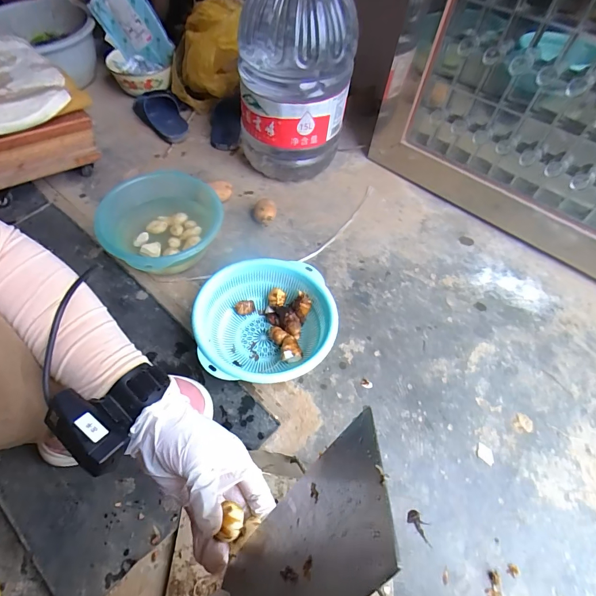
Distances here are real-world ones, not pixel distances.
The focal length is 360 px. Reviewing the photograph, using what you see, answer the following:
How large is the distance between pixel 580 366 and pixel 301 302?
0.508 metres

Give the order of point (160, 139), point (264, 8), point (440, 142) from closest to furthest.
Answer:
point (264, 8)
point (440, 142)
point (160, 139)

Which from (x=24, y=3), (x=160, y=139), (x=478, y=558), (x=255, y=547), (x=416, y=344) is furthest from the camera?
(x=24, y=3)

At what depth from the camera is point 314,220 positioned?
83.6 centimetres

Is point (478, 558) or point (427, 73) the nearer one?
point (478, 558)

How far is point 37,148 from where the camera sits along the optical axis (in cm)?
71.5

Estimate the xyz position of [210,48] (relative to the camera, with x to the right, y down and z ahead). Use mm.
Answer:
(-206, -571, 861)

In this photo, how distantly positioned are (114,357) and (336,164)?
795 mm

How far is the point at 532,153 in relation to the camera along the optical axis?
756 millimetres

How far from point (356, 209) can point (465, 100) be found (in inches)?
11.10

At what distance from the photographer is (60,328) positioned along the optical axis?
28.5 centimetres

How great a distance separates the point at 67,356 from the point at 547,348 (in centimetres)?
76.9

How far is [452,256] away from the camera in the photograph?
805mm

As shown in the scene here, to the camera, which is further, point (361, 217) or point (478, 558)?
point (361, 217)

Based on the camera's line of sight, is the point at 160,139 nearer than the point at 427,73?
No

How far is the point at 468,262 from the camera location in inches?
31.54

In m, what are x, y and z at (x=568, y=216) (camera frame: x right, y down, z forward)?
(0.528, -0.157, 0.776)

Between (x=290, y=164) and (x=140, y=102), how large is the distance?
0.523 m

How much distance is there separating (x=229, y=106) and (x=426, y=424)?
0.881 m

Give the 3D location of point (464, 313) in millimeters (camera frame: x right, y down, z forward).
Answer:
(318, 33, 728)

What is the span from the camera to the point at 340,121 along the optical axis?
2.756 ft

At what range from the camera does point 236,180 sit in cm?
90.4

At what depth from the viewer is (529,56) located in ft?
2.310
